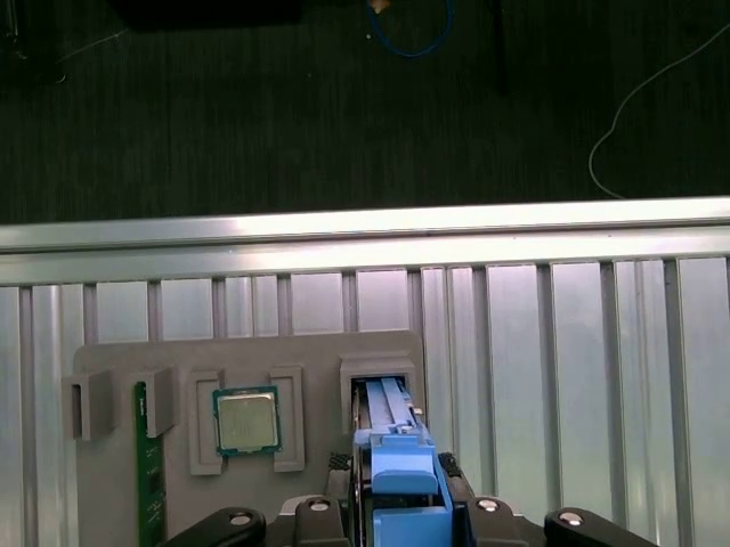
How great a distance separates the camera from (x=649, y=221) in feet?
0.911

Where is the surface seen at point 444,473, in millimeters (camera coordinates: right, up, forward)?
(23, -56, 128)

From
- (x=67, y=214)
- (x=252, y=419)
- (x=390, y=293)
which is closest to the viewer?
(x=252, y=419)

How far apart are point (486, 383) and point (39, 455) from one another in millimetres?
274

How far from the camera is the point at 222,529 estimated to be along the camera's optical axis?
0.094m

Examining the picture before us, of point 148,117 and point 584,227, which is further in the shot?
point 148,117

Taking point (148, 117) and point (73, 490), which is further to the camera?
point (148, 117)

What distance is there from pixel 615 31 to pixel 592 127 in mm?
256

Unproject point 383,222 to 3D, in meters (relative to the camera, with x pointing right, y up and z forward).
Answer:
(0.011, 0.034, 0.275)

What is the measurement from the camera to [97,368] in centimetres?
26.3

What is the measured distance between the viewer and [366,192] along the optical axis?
1064 mm

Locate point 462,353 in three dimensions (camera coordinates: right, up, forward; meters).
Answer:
(0.059, -0.046, 0.275)

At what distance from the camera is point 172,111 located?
1.073 m

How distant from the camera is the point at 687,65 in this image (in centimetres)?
110.8

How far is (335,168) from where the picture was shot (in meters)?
1.068

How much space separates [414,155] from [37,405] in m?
0.938

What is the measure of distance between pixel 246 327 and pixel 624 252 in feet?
0.778

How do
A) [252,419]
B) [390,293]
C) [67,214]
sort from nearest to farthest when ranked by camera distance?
1. [252,419]
2. [390,293]
3. [67,214]

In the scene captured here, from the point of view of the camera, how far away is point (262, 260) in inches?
10.83

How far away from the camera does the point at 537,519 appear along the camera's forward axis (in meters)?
0.274

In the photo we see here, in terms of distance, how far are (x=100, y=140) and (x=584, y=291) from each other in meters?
1.154

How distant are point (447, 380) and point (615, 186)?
1.012m
